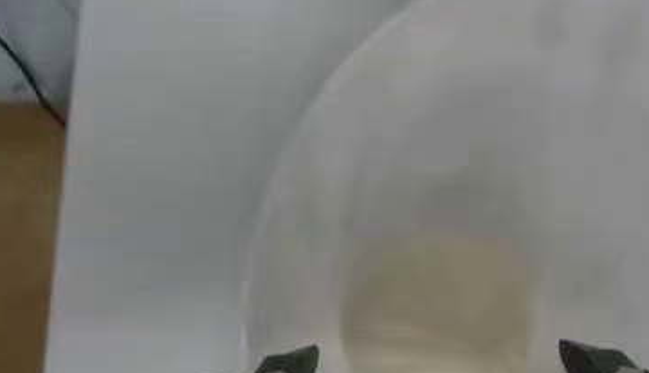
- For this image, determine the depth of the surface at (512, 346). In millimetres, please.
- 254 millimetres or so.
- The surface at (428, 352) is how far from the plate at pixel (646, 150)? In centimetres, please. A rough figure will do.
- Around 13 centimetres, point to point.
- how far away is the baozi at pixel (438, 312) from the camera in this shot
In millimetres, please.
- Around 253 millimetres.
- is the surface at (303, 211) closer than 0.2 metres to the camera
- No
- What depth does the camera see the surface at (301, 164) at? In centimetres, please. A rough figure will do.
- The surface at (301, 164) sits about 24 centimetres away.
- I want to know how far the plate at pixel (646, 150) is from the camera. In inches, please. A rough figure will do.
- Around 10 inches.
